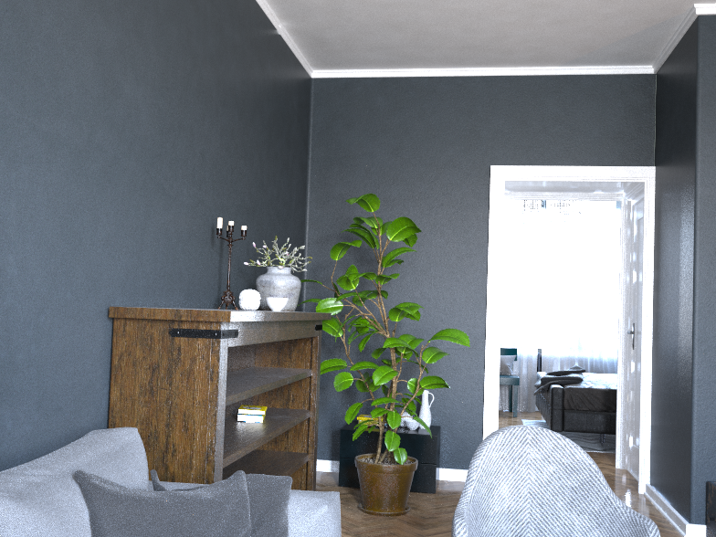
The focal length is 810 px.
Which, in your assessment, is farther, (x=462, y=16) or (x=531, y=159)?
(x=531, y=159)

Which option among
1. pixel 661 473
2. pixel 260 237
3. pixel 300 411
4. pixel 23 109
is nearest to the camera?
pixel 23 109

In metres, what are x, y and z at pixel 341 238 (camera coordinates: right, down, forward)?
(-0.13, -0.22, 6.06)

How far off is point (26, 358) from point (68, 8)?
1.11 m

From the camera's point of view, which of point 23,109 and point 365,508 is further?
point 365,508

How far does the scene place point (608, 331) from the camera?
10.1 metres

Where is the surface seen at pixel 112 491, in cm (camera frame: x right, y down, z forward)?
(-61, 56, 200)

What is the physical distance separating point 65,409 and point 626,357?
16.5ft

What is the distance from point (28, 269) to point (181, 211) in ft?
4.08

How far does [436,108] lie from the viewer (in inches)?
237

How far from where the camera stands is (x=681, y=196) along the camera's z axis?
4933 mm

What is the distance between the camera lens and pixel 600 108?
584 centimetres

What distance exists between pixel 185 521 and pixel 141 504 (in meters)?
0.12

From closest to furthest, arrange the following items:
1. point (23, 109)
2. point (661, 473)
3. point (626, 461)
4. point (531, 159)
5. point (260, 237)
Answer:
point (23, 109)
point (260, 237)
point (661, 473)
point (531, 159)
point (626, 461)

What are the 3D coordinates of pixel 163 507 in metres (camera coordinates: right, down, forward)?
(-0.49, 0.60, 2.02)

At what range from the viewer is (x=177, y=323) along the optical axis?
113 inches

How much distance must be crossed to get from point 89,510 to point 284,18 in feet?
12.4

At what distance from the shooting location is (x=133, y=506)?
1987mm

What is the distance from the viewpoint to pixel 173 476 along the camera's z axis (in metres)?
2.84

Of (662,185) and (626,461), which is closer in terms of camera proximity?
(662,185)

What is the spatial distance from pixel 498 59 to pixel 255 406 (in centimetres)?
311

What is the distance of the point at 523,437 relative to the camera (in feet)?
9.13

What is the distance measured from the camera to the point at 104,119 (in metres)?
2.84
